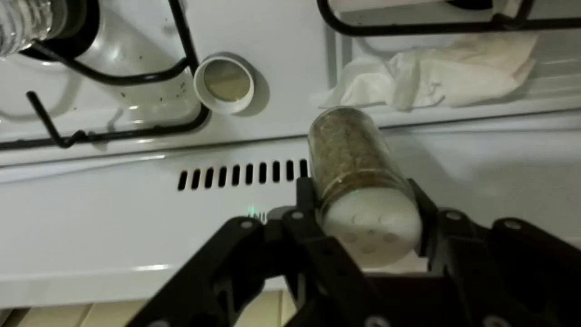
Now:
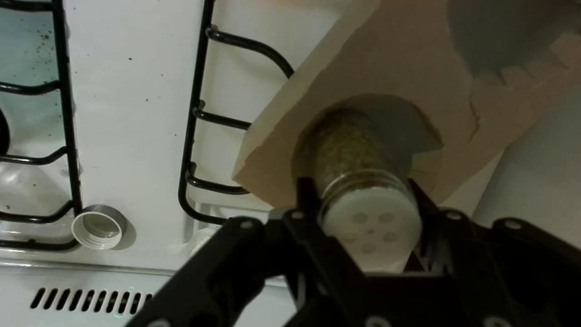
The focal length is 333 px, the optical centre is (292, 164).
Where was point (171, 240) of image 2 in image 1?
[314, 89]
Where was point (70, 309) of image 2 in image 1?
[219, 185]
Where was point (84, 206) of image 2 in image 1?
[201, 59]
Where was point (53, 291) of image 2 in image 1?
[196, 172]
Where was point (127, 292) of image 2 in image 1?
[276, 162]
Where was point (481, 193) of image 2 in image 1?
out of view
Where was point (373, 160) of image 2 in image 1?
moved
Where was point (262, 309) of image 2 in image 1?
[451, 157]
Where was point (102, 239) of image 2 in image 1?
[231, 101]
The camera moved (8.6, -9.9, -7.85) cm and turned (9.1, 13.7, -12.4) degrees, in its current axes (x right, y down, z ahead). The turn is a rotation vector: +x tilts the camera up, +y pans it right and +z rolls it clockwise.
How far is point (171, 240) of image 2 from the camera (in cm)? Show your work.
Match in image 1: (314, 89)
Lens distortion: small
Without the rotation = (314, 89) rotated by (-9.1, -13.7, 12.4) degrees = (244, 140)
Disparity in y = 140 - 240 = -100 px
Pixels from centre = 140 - 164 = -24 px
Depth = (focal length × move down - pixels from centre × move ahead) / disparity = (333 × (-9.9) - (-24) × (-7.85)) / (-100) = (-3296.7 - 188.4) / (-100) = -3485.1 / (-100) = 34.9 cm
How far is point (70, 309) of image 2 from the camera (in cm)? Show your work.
Match in image 1: (219, 185)
Lens distortion: small
Without the rotation = (219, 185) rotated by (-9.1, -13.7, 12.4) degrees = (118, 216)
Disparity in y = 216 - 309 = -93 px
Pixels from centre = 216 - 164 = 52 px
Depth = (focal length × move down - pixels from centre × move ahead) / disparity = (333 × (-9.9) - 52 × (-7.85)) / (-93) = (-3296.7 - (-408.2)) / (-93) = -2888.5 / (-93) = 31.1 cm
